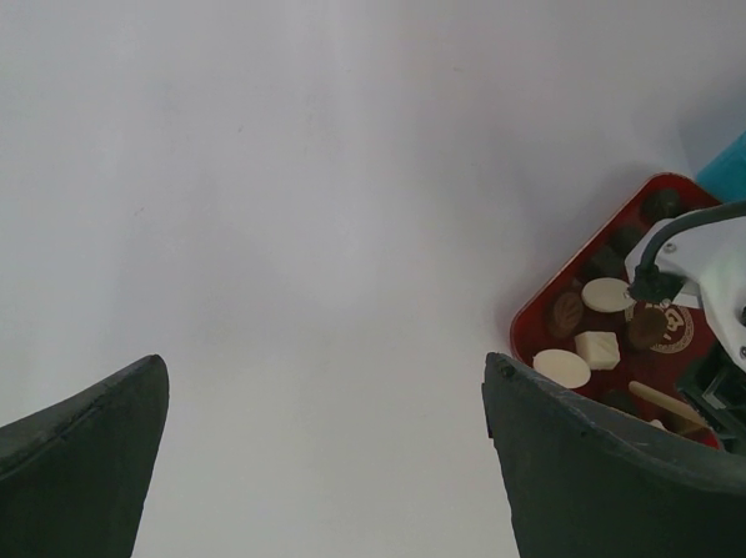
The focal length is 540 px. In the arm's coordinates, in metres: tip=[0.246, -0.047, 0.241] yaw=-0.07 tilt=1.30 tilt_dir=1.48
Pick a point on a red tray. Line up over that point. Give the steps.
Red tray: pixel (652, 367)
Where the gripper would land: (309, 468)
Error right in the picture ≈ 0.259 m
Error up in the picture ≈ 0.071 m
Picture right, in the arm's axes = (cos(yaw), sin(yaw)) = (cos(-0.07), sin(-0.07)) = (0.998, -0.070)
Picture up, in the arm's axes = (-sin(yaw), cos(yaw)) = (0.070, 0.998)
Move = error right * picture right + error up * picture up = 0.259 * (0.998, -0.070) + 0.071 * (0.070, 0.998) = (0.263, 0.053) m
New position = tip + move = (0.246, -0.047) + (0.263, 0.053) = (0.509, 0.006) m
Distance to move = sqrt(0.263^2 + 0.053^2) = 0.268 m
Lined up to begin with (within 0.02 m)? 0.268 >= 0.02, so no
